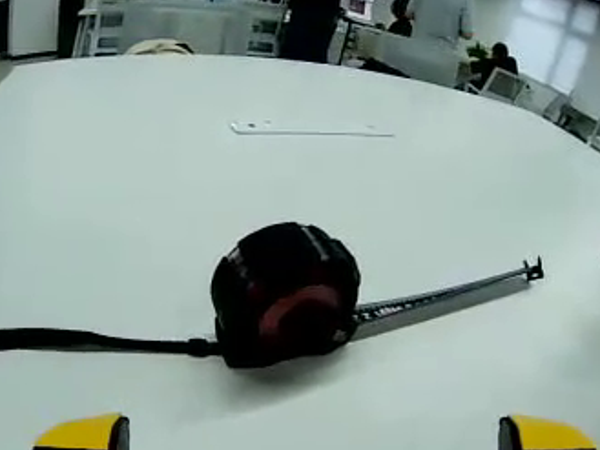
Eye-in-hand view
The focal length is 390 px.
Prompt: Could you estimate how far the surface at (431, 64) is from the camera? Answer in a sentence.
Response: From the lens, the surface at (431, 64) is about 1.871 m away.

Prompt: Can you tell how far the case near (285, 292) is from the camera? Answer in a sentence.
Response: In camera coordinates, the case near (285, 292) has a depth of 0.193 m.

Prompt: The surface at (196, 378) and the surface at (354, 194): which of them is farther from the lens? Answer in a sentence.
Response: Given the surface at (196, 378) and the surface at (354, 194), the farther one from the lens is the surface at (354, 194).

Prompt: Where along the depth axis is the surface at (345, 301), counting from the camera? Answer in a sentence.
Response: The surface at (345, 301) is at a depth of 0.220 m.

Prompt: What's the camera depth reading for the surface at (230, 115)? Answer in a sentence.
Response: The range from the camera to the surface at (230, 115) is 0.596 m.

